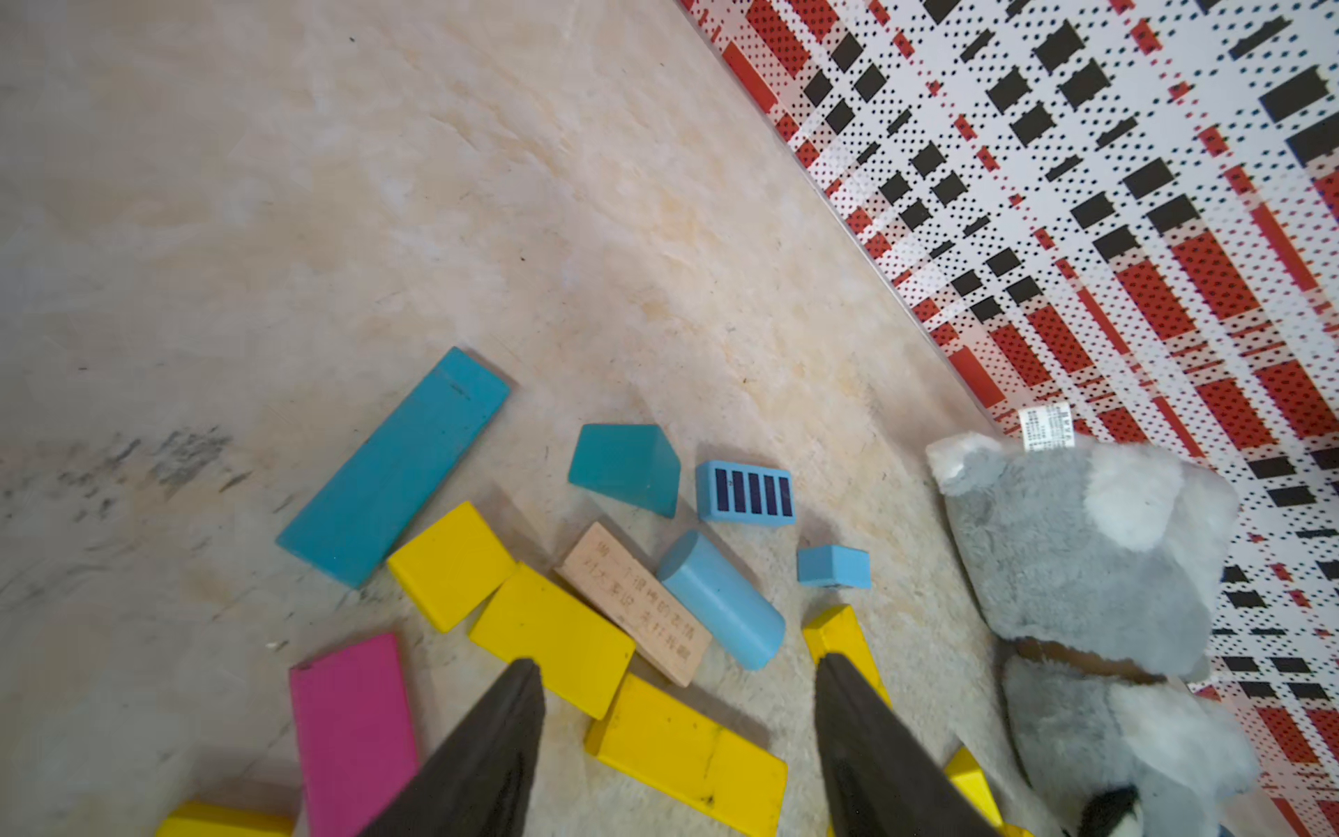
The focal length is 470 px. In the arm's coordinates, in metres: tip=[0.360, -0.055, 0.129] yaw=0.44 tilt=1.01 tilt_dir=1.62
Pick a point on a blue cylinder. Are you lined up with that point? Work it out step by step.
Blue cylinder: pixel (720, 598)
Where the gripper would land if lowered straight down: (523, 663)
Gap right in the image ≈ 0.076 m
Gap up in the image ≈ 0.024 m
Image right, in the arm's axes = (cos(yaw), sin(yaw)) = (cos(0.44), sin(0.44)) = (0.905, 0.426)
Image up, in the arm's axes = (-sin(yaw), cos(yaw)) = (-0.426, 0.905)
Move = gap right × image right + gap up × image up = 0.076 × (0.905, 0.426) + 0.024 × (-0.426, 0.905) = (0.059, 0.054) m
Goal = tip + move = (0.360, -0.055) + (0.059, 0.054) = (0.419, -0.001) m
Length of the move = √(0.059² + 0.054²) = 0.080 m
Lined up (within 0.02 m)? 0.080 ≥ 0.02, so no
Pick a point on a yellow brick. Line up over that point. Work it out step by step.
Yellow brick: pixel (552, 636)
Where the gripper would land if lowered straight down: (523, 663)
Gap right in the image ≈ 0.006 m
Gap up in the image ≈ 0.008 m
Image right, in the arm's axes = (cos(yaw), sin(yaw)) = (cos(0.44), sin(0.44)) = (0.905, 0.426)
Image up, in the arm's axes = (-sin(yaw), cos(yaw)) = (-0.426, 0.905)
Move = gap right × image right + gap up × image up = 0.006 × (0.905, 0.426) + 0.008 × (-0.426, 0.905) = (0.002, 0.010) m
Goal = tip + move = (0.360, -0.055) + (0.002, 0.010) = (0.362, -0.045) m
Length of the move = √(0.002² + 0.010²) = 0.010 m
Lined up to begin with (within 0.02 m)? 0.010 < 0.02, so yes
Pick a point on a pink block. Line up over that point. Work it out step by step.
Pink block: pixel (350, 723)
Where the gripper would land if lowered straight down: (523, 663)
Gap right in the image ≈ -0.055 m
Gap up in the image ≈ -0.015 m
Image right, in the arm's axes = (cos(yaw), sin(yaw)) = (cos(0.44), sin(0.44)) = (0.905, 0.426)
Image up, in the arm's axes = (-sin(yaw), cos(yaw)) = (-0.426, 0.905)
Move = gap right × image right + gap up × image up = -0.055 × (0.905, 0.426) + (-0.015) × (-0.426, 0.905) = (-0.043, -0.037) m
Goal = tip + move = (0.360, -0.055) + (-0.043, -0.037) = (0.317, -0.092) m
Length of the move = √((-0.043)² + (-0.037)²) = 0.057 m
Lined up to begin with (within 0.02 m)? 0.057 ≥ 0.02, so no
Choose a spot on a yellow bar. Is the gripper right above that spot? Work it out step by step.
Yellow bar: pixel (685, 755)
Where the gripper would land if lowered straight down: (523, 663)
Gap right in the image ≈ 0.066 m
Gap up in the image ≈ -0.032 m
Image right, in the arm's axes = (cos(yaw), sin(yaw)) = (cos(0.44), sin(0.44)) = (0.905, 0.426)
Image up, in the arm's axes = (-sin(yaw), cos(yaw)) = (-0.426, 0.905)
Move = gap right × image right + gap up × image up = 0.066 × (0.905, 0.426) + (-0.032) × (-0.426, 0.905) = (0.073, -0.001) m
Goal = tip + move = (0.360, -0.055) + (0.073, -0.001) = (0.433, -0.056) m
Length of the move = √(0.073² + (-0.001)²) = 0.073 m
Lined up (within 0.02 m)? 0.073 ≥ 0.02, so no
